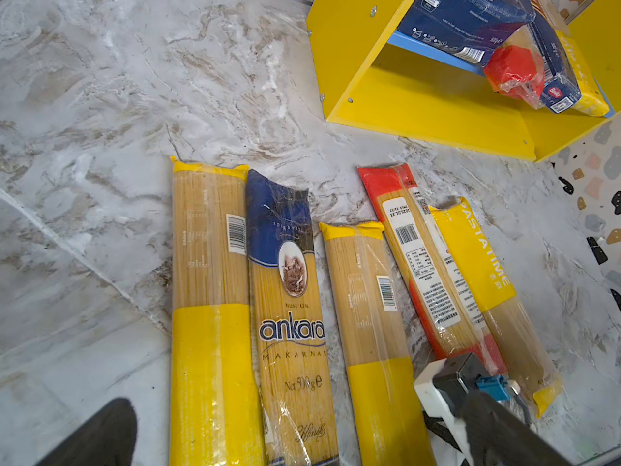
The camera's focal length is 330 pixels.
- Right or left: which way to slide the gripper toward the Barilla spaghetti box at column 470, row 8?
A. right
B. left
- A
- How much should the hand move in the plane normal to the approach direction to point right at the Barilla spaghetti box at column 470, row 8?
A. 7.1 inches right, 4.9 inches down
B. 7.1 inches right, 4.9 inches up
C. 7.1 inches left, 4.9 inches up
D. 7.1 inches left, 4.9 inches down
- B
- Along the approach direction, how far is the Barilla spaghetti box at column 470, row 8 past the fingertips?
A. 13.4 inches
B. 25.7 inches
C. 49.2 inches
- A
